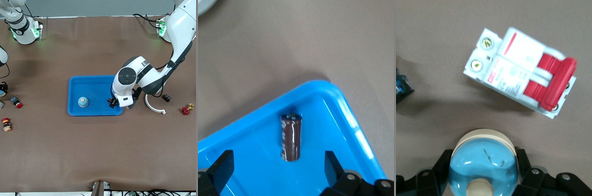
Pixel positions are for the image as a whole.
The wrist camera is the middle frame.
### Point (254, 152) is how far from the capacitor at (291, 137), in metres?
roughly 0.081 m

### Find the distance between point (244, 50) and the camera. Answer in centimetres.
Close to 21.6 cm.

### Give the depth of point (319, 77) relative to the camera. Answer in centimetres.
Estimated at 22.0 cm.

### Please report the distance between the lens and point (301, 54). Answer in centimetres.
Roughly 21.4 cm.

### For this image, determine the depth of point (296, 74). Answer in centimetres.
Its depth is about 22.1 cm.

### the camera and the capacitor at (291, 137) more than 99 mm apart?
yes

